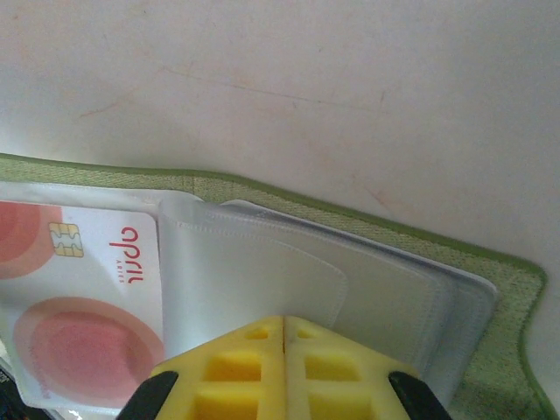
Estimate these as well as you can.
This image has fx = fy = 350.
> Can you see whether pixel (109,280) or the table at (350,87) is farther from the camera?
pixel (109,280)
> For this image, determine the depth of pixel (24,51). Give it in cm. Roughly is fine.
roughly 13 centimeters
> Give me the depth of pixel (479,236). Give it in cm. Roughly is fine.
roughly 7 centimeters
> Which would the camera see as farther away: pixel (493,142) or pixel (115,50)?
pixel (115,50)
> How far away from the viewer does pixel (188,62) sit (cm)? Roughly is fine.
roughly 9 centimeters
